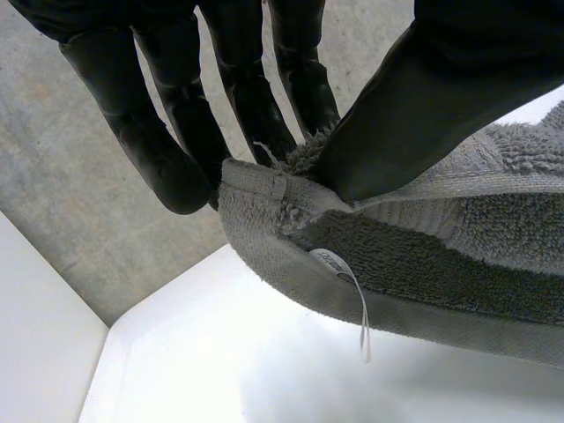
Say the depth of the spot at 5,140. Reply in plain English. The depth is 58.5 cm.
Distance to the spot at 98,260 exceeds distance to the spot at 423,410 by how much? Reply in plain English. 44.5 cm, approximately.
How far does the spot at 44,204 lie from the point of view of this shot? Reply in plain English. The spot at 44,204 sits about 62.1 cm away.
